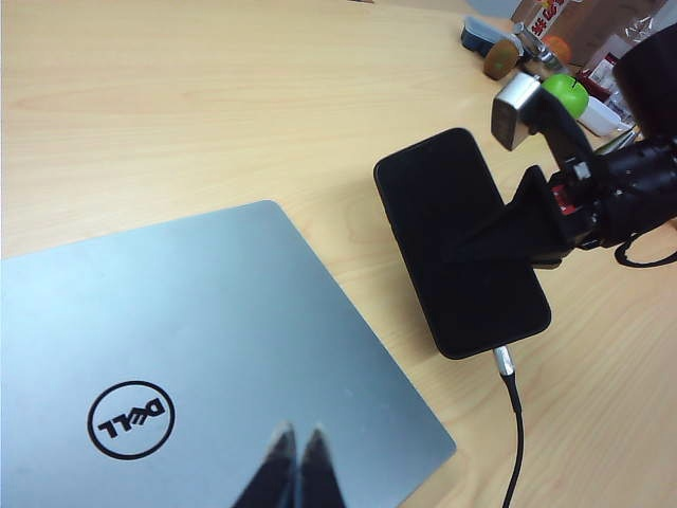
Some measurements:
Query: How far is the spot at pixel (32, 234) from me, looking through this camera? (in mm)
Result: 304mm
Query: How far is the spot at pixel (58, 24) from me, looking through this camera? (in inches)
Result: 17.6in
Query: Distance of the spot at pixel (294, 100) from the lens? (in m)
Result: 0.529m
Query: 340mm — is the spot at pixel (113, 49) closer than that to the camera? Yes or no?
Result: no
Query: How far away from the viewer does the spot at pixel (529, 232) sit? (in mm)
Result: 323mm
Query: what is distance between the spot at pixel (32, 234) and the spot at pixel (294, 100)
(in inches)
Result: 12.1in
